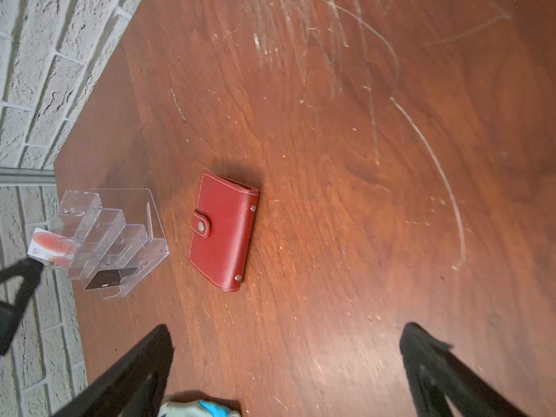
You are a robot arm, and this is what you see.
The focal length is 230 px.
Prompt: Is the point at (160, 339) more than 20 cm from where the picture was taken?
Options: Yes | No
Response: No

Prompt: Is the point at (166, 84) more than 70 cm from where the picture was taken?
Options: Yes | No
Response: No

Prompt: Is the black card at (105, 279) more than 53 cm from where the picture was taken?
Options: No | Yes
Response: No

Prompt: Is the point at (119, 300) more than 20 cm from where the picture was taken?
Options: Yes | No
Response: Yes

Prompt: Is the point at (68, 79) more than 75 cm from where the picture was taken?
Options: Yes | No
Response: No

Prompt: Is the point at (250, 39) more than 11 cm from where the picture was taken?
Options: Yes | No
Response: Yes

